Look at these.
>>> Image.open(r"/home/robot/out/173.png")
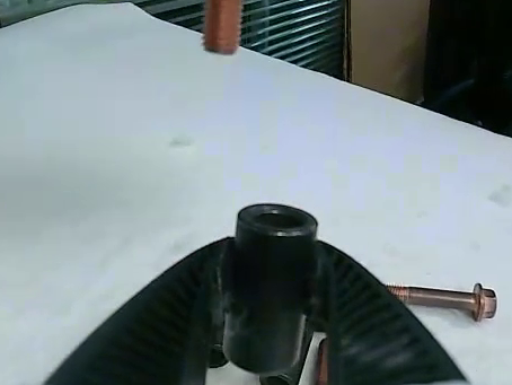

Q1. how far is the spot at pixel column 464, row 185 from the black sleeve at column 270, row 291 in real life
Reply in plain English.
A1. 250 mm

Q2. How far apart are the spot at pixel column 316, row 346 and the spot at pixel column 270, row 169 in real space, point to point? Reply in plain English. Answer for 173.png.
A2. It comes to 138 mm.

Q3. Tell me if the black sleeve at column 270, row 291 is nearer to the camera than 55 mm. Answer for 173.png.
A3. No.

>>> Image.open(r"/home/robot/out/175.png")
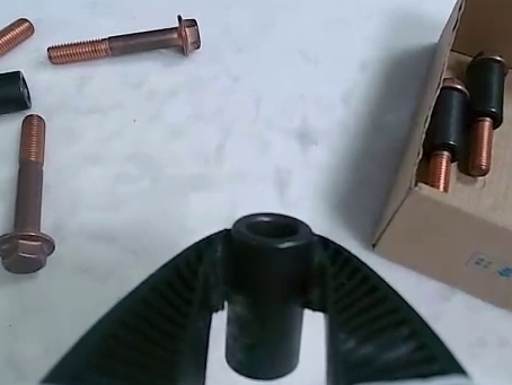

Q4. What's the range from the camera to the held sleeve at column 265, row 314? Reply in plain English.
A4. The camera is 124 mm from the held sleeve at column 265, row 314.

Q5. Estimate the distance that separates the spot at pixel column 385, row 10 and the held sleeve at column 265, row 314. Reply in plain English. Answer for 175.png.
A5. approx 210 mm

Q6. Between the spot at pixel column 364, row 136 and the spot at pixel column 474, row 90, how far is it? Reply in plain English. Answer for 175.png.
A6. 57 mm

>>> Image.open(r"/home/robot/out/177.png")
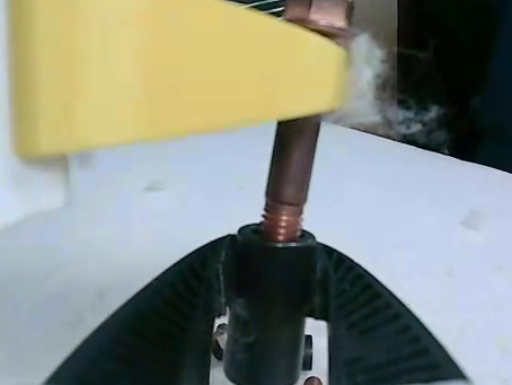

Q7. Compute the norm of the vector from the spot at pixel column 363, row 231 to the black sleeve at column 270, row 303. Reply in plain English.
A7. About 209 mm.

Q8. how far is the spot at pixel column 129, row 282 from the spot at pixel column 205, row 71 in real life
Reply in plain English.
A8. Approximately 237 mm.

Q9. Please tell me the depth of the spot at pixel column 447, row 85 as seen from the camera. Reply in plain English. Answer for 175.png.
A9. Around 228 mm.

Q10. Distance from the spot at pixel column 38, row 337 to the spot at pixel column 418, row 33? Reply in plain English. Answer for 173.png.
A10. That's roughly 865 mm.

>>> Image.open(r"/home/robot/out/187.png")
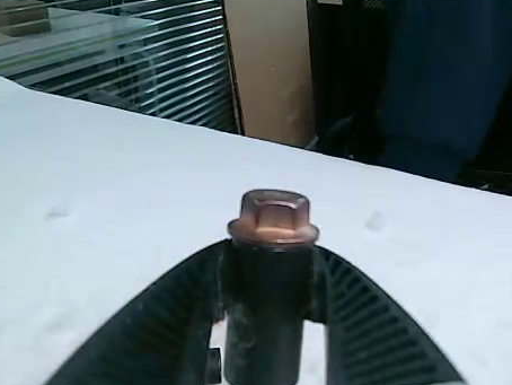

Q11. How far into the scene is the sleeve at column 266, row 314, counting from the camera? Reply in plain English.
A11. The camera is 121 mm from the sleeve at column 266, row 314.

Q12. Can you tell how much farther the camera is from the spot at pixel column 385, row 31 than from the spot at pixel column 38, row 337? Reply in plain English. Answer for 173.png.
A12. It's 646 mm farther away.

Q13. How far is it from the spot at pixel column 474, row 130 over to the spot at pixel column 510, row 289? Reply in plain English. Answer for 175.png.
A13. That's roughly 78 mm.

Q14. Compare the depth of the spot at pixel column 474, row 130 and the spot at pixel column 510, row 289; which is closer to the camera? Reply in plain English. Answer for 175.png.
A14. The spot at pixel column 510, row 289 is nearer.

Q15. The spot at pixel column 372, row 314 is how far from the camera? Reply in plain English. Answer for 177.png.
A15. Somewhere near 104 mm.

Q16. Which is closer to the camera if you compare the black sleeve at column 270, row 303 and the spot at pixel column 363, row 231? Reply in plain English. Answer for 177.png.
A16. That's the black sleeve at column 270, row 303.

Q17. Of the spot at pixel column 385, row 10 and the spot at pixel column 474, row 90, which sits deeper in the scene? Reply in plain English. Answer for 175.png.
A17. The more distant is the spot at pixel column 385, row 10.

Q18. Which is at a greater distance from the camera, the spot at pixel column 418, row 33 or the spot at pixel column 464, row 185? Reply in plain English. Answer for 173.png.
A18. It's the spot at pixel column 418, row 33.

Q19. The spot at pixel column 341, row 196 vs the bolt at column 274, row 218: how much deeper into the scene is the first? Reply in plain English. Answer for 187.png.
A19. I'd say 256 mm.

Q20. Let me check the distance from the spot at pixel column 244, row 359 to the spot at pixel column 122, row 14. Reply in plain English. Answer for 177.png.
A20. About 93 mm.

